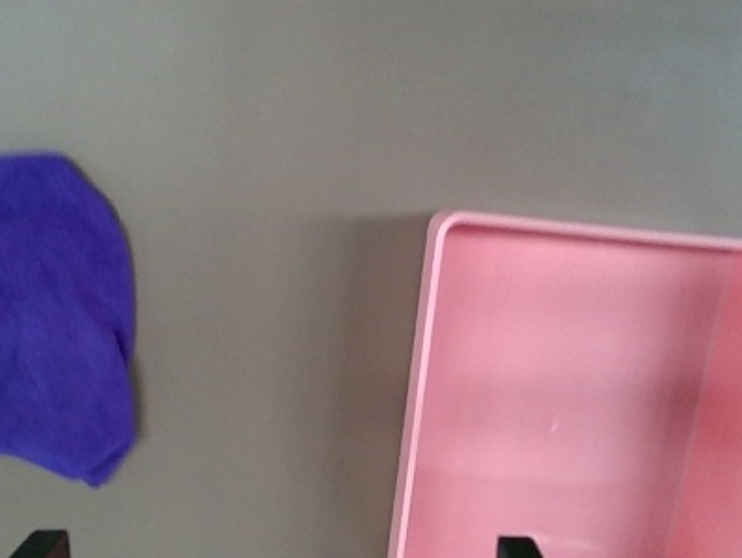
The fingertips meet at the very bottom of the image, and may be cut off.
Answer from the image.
Query: Give the depth of the cloth at (27, 314) relative to the camera.
Result: 50.5 cm
Query: Is the gripper currently to the right of the cloth at (27, 314), so that it must move left? Return a boolean.
Result: True
